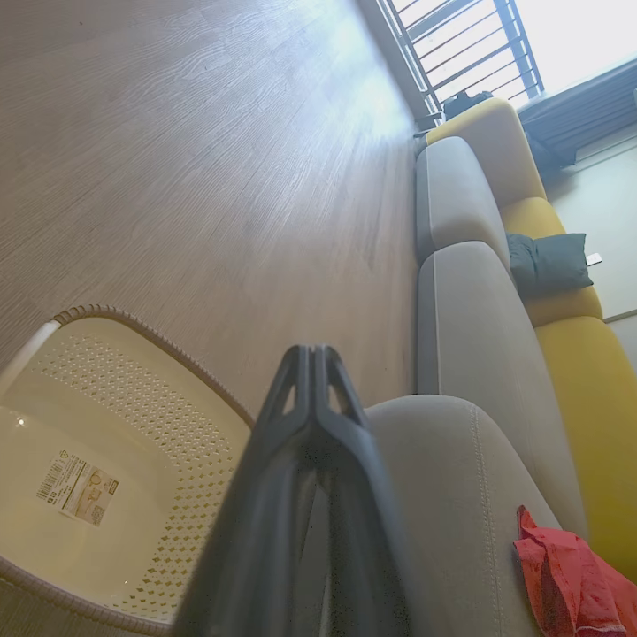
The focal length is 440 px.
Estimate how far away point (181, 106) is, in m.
0.858
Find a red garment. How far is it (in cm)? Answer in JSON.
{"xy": [584, 595], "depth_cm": 50.2}
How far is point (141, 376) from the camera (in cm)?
47.3
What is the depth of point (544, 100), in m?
3.056
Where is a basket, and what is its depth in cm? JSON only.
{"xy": [84, 465], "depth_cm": 47.6}
